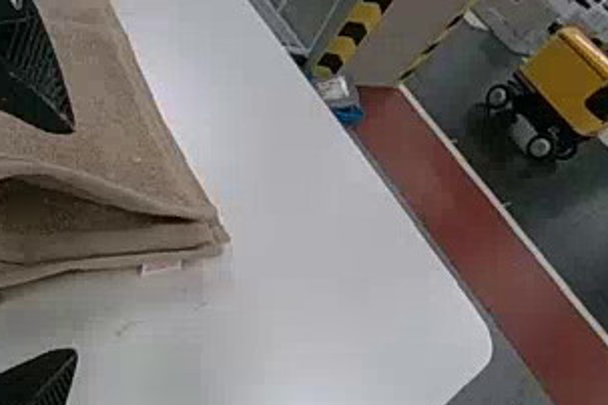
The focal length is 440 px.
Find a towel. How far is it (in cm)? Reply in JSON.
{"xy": [41, 205], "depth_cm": 24.7}
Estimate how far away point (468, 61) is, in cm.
411.5
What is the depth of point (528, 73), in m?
3.308
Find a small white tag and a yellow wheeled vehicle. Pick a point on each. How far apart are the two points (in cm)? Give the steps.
Small white tag: at (167, 265), depth ≈ 27.7 cm
Yellow wheeled vehicle: at (570, 93), depth ≈ 309.7 cm
Difference in the image plane ≈ 260.0 cm
Depth difference = 309.7 − 27.7 = 282.0 cm
Total distance = √(difference in the image plane² + depth difference²) = √(260.0² + 282.0²) = 383.6 cm
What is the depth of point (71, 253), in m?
0.241
